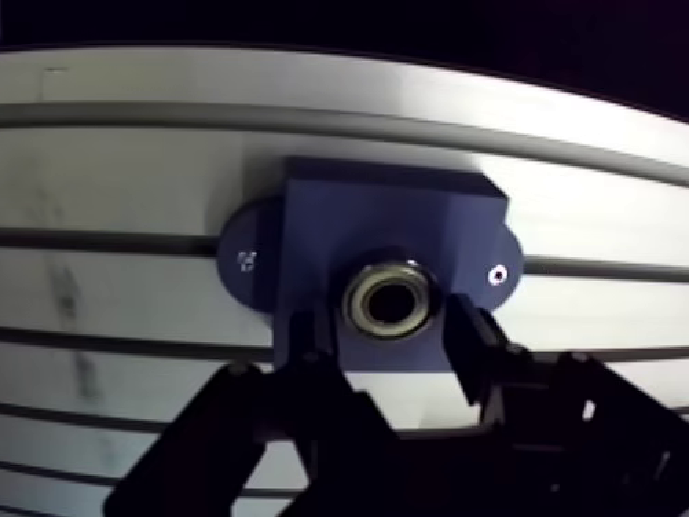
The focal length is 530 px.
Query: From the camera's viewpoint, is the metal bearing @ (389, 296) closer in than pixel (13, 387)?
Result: yep
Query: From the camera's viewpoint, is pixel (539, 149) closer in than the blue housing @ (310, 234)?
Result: nope
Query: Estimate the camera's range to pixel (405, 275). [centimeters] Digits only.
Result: 17.3
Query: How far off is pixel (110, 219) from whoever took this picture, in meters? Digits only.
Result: 0.183
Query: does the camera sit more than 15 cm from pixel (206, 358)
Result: yep
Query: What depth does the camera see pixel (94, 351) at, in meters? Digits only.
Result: 0.211
